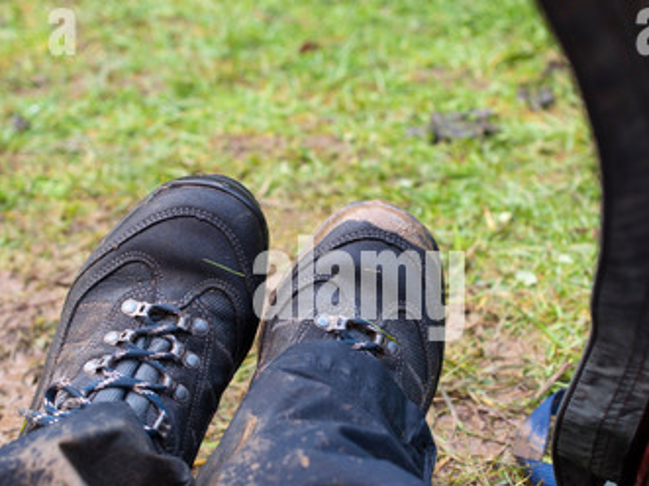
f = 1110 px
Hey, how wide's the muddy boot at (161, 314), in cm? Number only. 10.7
